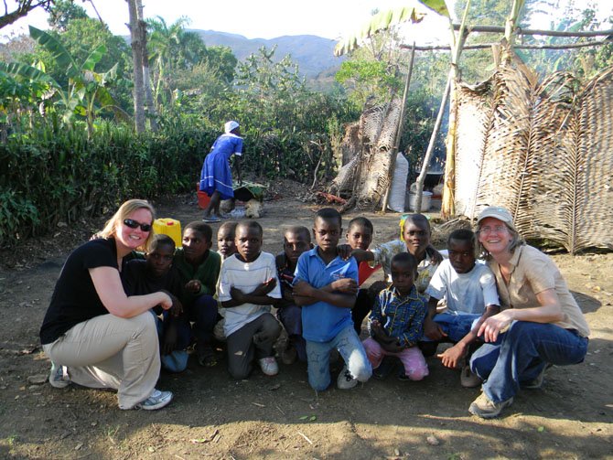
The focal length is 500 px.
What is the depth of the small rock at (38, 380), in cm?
317.4
